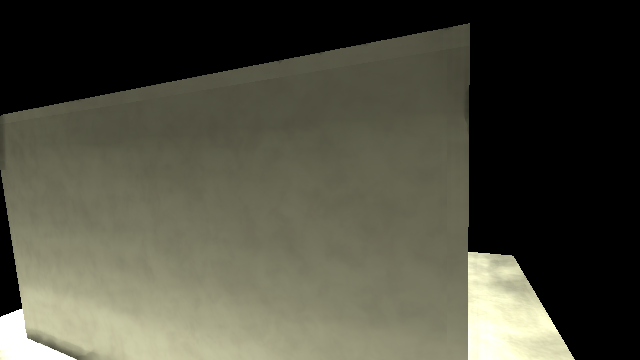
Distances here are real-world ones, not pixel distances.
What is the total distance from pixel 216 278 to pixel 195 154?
0.95m

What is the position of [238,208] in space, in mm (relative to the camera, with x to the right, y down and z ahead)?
(-572, 200, 2027)

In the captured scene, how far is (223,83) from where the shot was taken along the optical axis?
195.9 cm

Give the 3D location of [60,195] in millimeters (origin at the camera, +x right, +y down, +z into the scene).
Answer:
(-2635, 157, 2933)

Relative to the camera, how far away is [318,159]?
1.74 metres

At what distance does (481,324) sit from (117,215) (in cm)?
410.3

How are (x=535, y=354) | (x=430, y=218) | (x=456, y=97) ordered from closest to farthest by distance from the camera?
(x=456, y=97) → (x=430, y=218) → (x=535, y=354)

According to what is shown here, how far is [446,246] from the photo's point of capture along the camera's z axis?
150.2 centimetres

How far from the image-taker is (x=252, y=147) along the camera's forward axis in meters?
1.92

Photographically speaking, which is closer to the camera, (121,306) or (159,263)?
(159,263)

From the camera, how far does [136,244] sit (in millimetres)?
2529

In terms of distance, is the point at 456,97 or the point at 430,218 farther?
the point at 430,218

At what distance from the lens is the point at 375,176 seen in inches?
63.44

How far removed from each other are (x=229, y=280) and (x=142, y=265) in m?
0.97

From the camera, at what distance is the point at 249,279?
205.9cm

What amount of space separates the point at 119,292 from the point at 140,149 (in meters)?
1.41

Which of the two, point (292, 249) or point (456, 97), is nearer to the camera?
point (456, 97)

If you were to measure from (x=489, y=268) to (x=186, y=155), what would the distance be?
5137mm

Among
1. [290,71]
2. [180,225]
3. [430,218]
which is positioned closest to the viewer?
[430,218]

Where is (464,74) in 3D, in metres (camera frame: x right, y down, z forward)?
(0.692, -0.505, 1.383)

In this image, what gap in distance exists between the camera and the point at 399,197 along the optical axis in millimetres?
1571

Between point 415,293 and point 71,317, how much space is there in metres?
3.65

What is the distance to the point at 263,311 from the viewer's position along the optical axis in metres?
2.04
